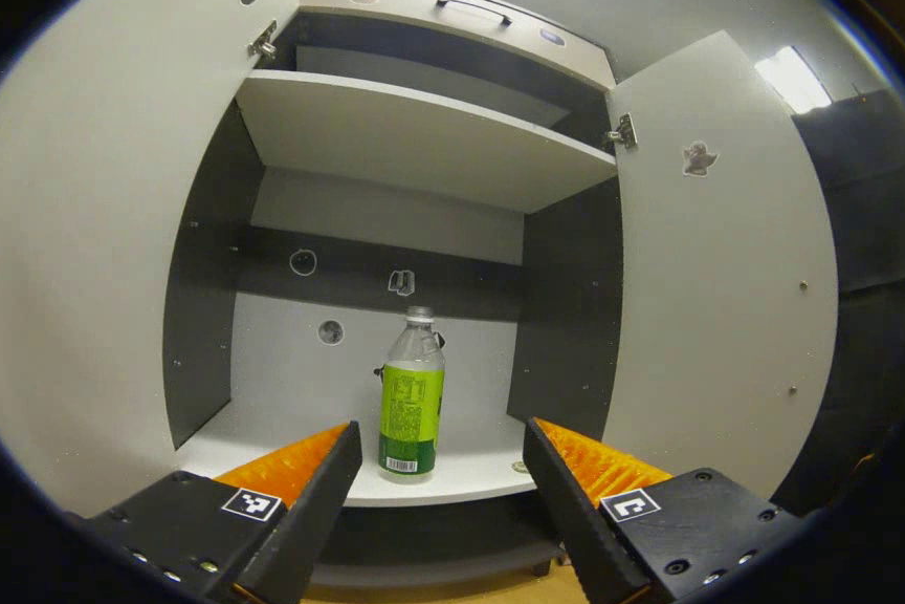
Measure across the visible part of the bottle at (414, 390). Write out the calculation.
Real size ≈ 5.3 cm
Edges: (382, 388), (441, 392)
Size in pixels = √((441 − 382)² + (392 − 388)²) = 59 px
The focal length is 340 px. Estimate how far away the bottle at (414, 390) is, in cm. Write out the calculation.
Depth = focal length × real size / size in pixels = 340 × 5.3 / 59 = 30.5 cm
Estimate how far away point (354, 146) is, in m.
0.385
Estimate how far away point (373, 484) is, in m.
0.264
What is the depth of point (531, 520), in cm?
39.2
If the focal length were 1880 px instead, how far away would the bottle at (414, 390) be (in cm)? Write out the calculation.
Depth = focal length × real size / size in pixels = 1880 × 5.3 / 59 = 168.9 cm
